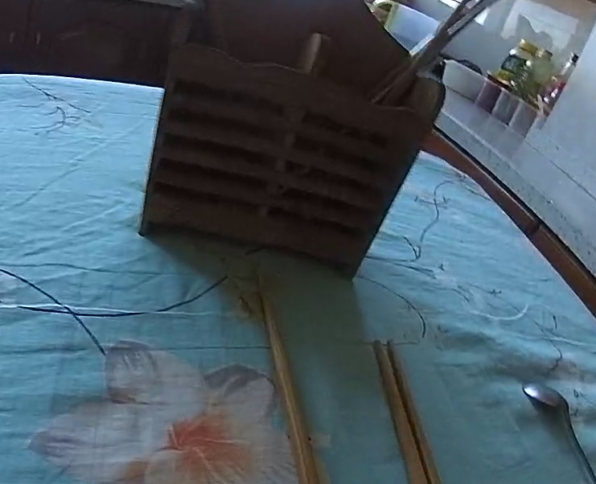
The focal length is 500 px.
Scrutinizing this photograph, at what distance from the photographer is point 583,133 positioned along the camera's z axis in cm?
91.8

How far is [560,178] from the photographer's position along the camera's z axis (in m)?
0.792

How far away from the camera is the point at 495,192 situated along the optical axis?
0.660 meters

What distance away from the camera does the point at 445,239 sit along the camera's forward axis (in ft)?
1.506

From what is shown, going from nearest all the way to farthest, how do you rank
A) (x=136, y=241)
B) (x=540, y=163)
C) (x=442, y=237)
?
(x=136, y=241) → (x=442, y=237) → (x=540, y=163)

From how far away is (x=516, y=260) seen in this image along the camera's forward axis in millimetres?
493

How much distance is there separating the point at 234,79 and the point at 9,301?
165 millimetres

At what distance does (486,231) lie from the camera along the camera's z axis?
1.728ft

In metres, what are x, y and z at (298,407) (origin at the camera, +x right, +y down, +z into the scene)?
(0.001, 0.077, 0.223)

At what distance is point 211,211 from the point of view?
1.006 ft

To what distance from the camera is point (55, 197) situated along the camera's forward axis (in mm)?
305

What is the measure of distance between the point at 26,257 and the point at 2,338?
0.209ft

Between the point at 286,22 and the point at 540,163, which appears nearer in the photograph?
the point at 286,22

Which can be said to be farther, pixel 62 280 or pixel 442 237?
pixel 442 237

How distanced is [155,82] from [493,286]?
1.169 m

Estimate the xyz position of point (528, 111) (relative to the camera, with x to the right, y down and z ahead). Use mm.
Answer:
(548, -340, 1076)

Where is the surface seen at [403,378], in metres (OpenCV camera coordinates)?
(0.061, 0.075, 0.271)

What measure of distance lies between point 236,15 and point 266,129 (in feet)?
0.265

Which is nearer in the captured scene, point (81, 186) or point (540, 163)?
point (81, 186)

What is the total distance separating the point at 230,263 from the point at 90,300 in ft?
0.311

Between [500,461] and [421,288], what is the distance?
0.151 m

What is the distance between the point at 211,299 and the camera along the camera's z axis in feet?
0.883

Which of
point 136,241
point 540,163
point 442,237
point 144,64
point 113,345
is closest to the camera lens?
point 113,345
